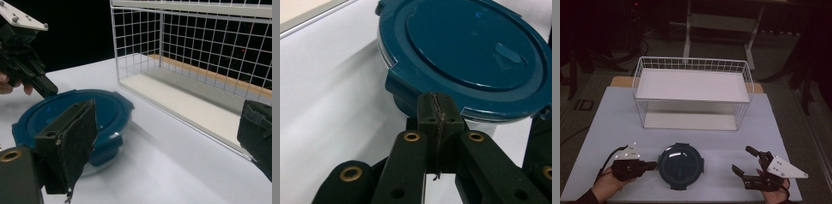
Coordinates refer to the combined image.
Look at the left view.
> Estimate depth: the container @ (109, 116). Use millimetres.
The camera is 272 millimetres from the container @ (109, 116).
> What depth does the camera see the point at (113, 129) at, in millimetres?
Maybe 237 millimetres.
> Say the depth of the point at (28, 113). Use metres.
The point at (28, 113) sits about 0.276 metres away.
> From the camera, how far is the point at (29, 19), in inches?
Somewhere near 13.1 inches.
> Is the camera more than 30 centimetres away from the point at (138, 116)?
yep
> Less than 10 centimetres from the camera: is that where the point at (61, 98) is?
nope
